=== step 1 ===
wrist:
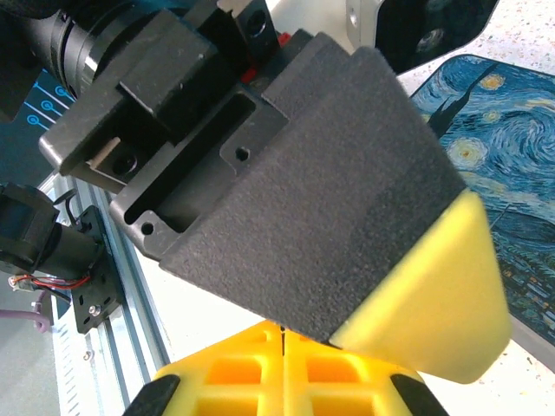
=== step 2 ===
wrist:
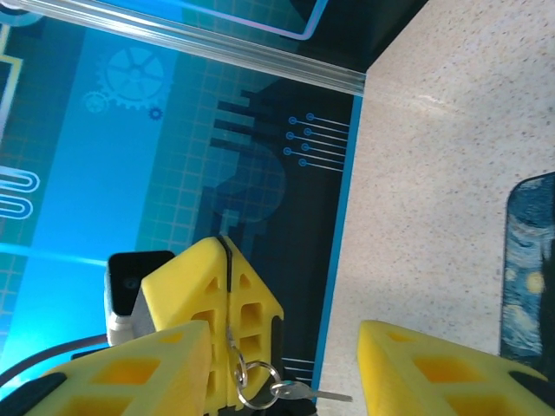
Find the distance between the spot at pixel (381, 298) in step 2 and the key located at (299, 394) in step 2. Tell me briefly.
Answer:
About 35.2 centimeters.
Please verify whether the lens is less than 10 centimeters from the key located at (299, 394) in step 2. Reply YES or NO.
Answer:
NO
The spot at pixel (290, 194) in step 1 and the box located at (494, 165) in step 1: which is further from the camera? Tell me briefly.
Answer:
The box located at (494, 165) in step 1, I'd say.
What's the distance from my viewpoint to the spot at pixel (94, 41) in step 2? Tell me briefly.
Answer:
Close to 71.2 centimeters.
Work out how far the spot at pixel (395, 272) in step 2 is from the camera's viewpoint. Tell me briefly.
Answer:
About 46.6 centimeters.
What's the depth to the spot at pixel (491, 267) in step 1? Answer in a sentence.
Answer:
The camera is 6.1 centimeters from the spot at pixel (491, 267) in step 1.
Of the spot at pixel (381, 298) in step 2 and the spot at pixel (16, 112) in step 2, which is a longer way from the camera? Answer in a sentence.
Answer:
The spot at pixel (16, 112) in step 2, it's more distant.
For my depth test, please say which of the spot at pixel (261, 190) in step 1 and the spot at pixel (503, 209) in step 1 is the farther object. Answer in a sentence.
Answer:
The spot at pixel (503, 209) in step 1 is the more distant one.
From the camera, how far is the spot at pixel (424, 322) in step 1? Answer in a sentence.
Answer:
Its depth is about 6.0 centimeters.
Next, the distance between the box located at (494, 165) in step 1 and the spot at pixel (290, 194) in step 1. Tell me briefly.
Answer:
roughly 18.0 centimeters
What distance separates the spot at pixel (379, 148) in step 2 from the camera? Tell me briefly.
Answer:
About 59.2 centimeters.
